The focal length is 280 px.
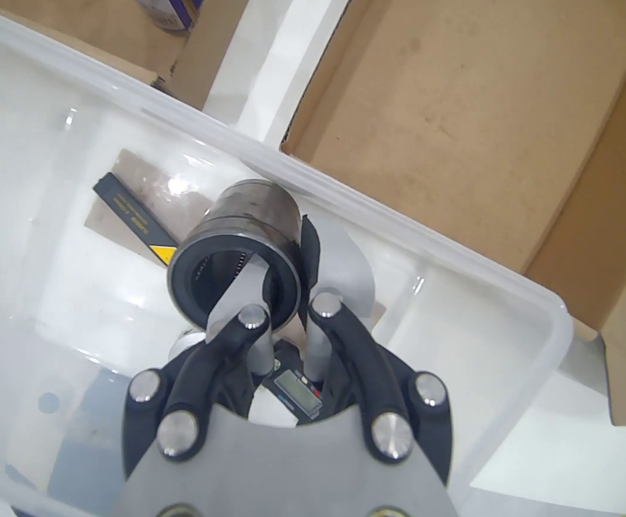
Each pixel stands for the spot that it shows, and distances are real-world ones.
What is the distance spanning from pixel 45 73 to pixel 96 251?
0.390 ft

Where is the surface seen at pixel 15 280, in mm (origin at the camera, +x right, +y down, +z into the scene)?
(-211, 16, 176)

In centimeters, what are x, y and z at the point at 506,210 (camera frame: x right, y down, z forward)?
(14.3, -3.5, 21.3)

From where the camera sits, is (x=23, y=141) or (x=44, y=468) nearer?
(x=44, y=468)

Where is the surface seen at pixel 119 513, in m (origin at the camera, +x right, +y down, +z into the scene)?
(-0.035, 0.046, 0.047)

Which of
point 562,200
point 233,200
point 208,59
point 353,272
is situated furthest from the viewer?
point 562,200

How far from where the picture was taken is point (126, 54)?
155 mm

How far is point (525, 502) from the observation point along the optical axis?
298 millimetres

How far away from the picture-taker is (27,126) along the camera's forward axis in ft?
0.508

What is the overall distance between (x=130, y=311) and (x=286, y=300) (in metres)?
0.149

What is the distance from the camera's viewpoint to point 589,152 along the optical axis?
211 mm

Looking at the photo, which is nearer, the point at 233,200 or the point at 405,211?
the point at 233,200

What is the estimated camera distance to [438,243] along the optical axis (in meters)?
0.109

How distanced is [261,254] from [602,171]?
0.256 meters

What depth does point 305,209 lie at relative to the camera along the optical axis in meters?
0.190

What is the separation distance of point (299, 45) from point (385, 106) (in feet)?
0.223

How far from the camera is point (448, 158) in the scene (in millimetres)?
199

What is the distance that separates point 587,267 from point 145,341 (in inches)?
12.12

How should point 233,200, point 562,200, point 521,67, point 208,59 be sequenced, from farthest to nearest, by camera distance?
point 562,200 → point 521,67 → point 208,59 → point 233,200

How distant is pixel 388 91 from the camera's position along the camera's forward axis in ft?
0.598

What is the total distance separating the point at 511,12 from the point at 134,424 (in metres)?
0.297

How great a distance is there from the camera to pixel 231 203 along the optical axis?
4.60 inches

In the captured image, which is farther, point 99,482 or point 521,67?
point 521,67
